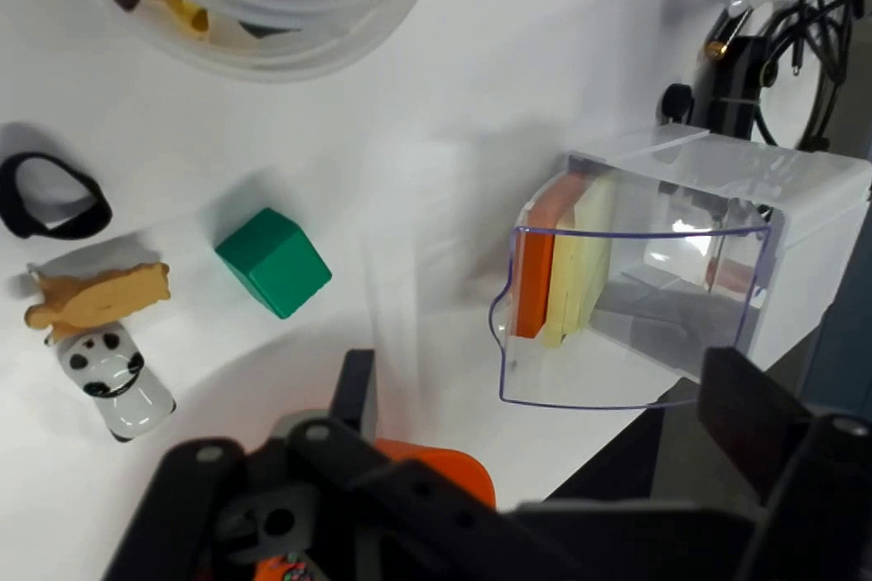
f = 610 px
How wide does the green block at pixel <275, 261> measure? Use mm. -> 42 millimetres.
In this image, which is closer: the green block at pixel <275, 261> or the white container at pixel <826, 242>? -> The green block.
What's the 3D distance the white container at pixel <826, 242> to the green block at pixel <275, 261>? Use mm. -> 303 millimetres.
